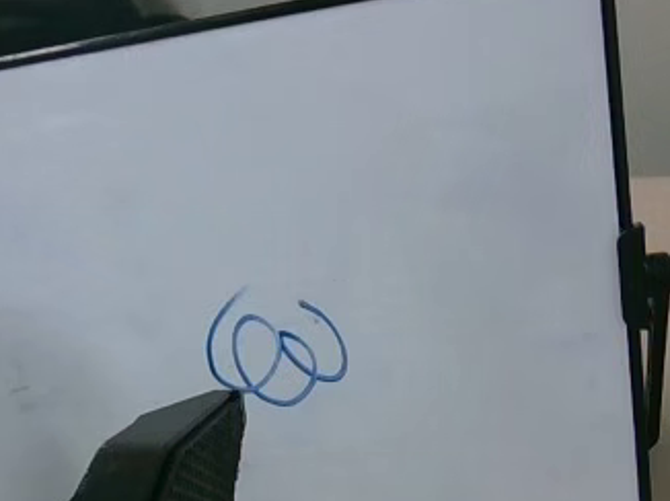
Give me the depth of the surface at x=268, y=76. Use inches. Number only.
10.6
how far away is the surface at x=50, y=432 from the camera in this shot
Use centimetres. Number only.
30.4
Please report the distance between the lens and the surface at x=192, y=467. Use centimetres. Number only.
7.8
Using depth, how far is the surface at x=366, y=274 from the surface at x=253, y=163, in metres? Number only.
0.052
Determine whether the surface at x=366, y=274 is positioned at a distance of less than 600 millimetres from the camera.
yep
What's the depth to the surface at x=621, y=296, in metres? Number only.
0.258
